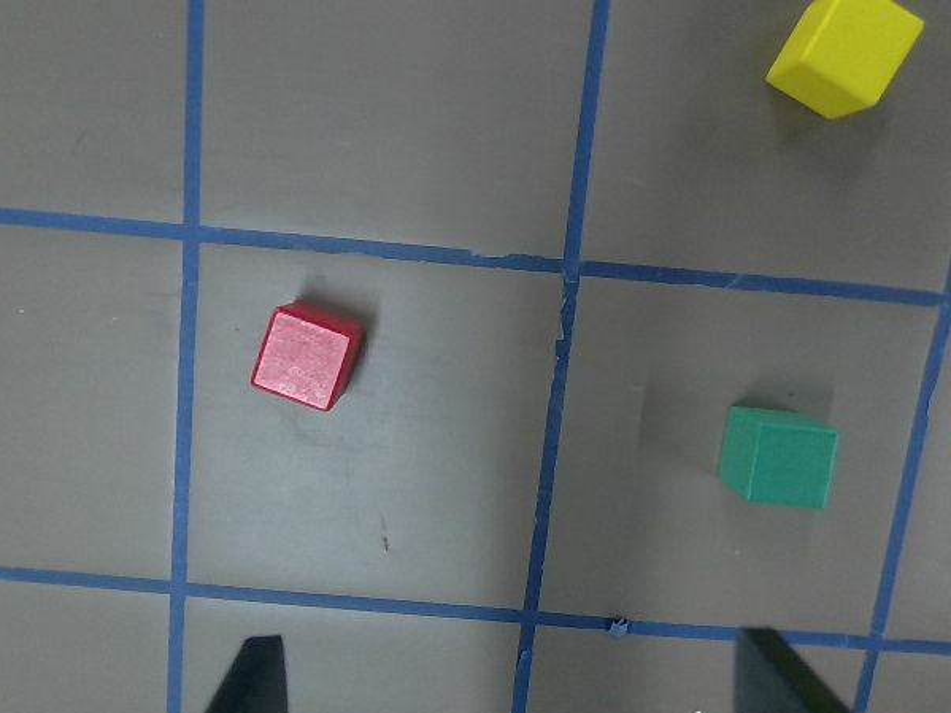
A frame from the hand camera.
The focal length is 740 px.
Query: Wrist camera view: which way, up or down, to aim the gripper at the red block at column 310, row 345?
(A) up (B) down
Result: (A)
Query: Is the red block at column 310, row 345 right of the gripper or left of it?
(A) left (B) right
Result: (A)
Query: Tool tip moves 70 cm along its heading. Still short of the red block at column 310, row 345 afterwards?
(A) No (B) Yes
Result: (A)
